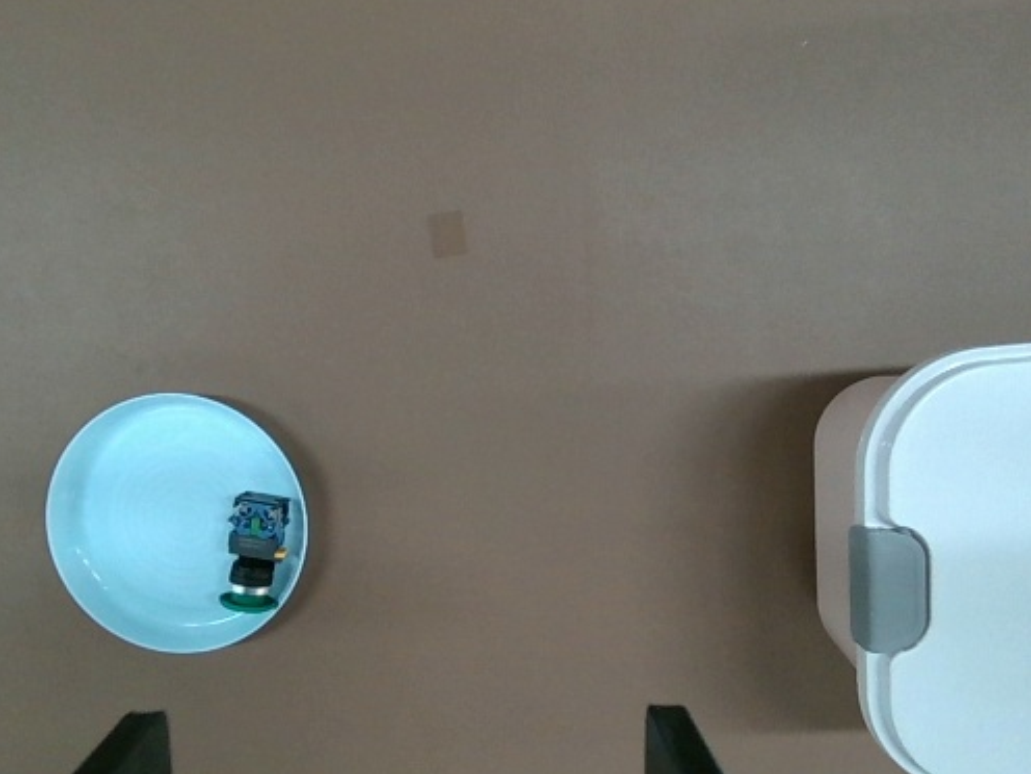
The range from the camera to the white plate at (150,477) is 22.5 in.
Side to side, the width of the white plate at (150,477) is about 7.2 in.
